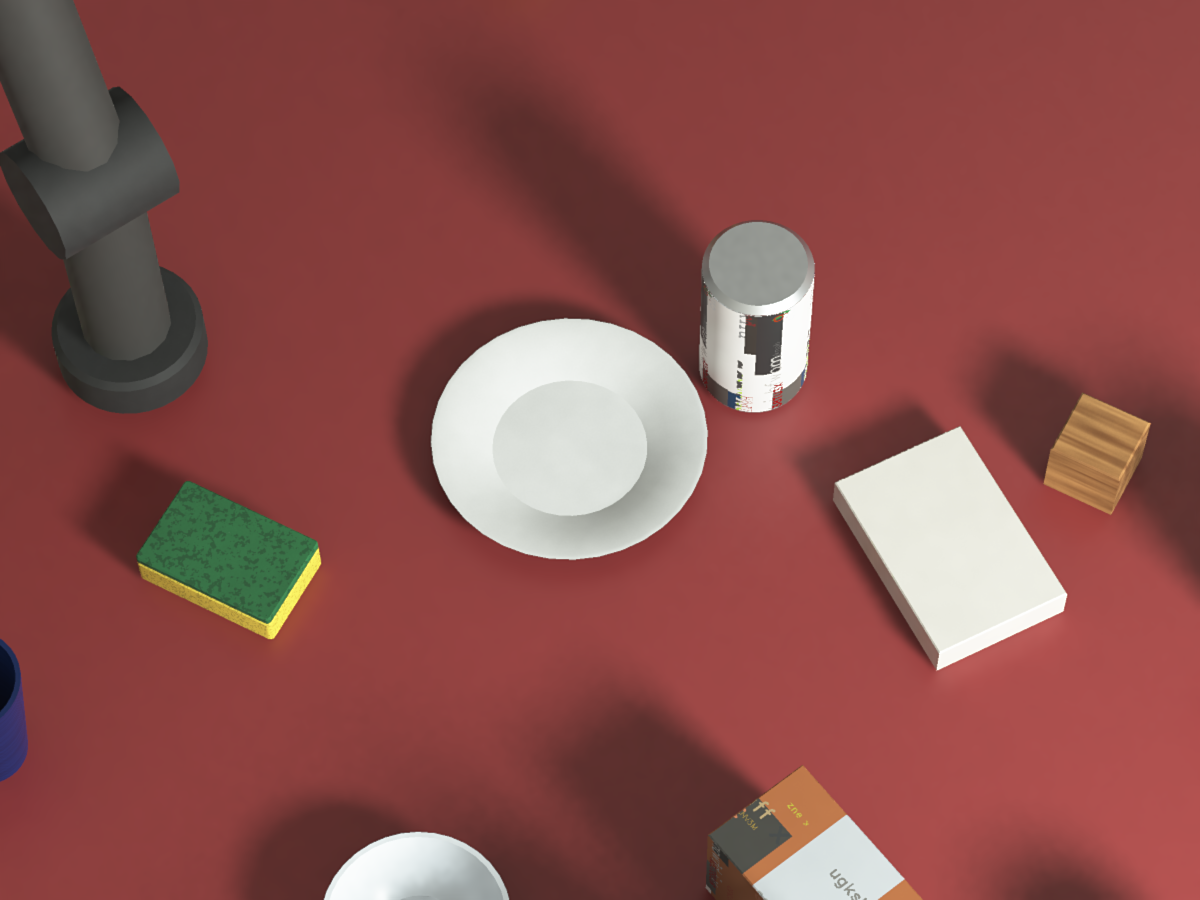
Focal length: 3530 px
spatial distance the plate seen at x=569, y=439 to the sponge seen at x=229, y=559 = 0.2 meters
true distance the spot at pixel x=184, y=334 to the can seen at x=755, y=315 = 0.4 meters
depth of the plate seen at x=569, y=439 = 2.1 meters
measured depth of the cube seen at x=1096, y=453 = 2.1 meters
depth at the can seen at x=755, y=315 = 2.1 meters
